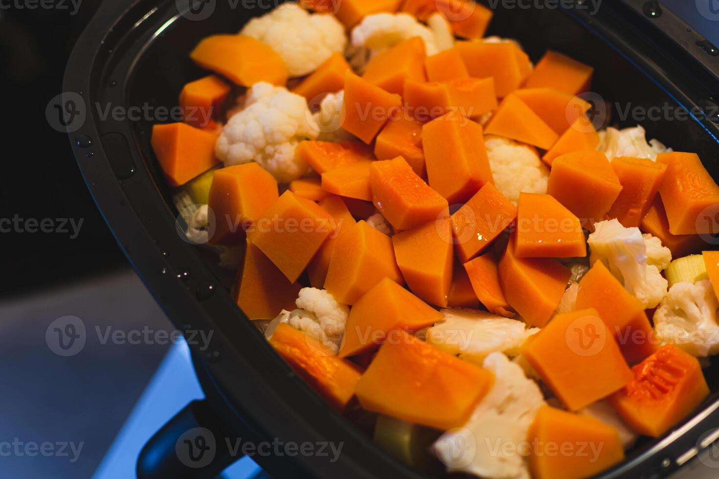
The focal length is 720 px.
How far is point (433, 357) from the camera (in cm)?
24.2
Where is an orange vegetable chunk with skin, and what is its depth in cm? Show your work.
Location: (421, 384)
Opposite edges: (362, 374), (486, 393)
Apparent size = sqrt((486 - 362)**2 + (393 - 374)**2) = 125 px
Real size ~ 4.1 cm
Depth = focal length * real size / apparent size = 720 * 4.1 / 125 = 23.6 cm
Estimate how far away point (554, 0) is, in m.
0.34
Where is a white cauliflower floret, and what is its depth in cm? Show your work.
Location: (478, 334)
Opposite edges: (428, 331), (537, 331)
Apparent size = 537 - 428 = 109 px
Real size ~ 4.0 cm
Depth = focal length * real size / apparent size = 720 * 4.0 / 109 = 26.4 cm
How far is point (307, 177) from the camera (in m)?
0.33
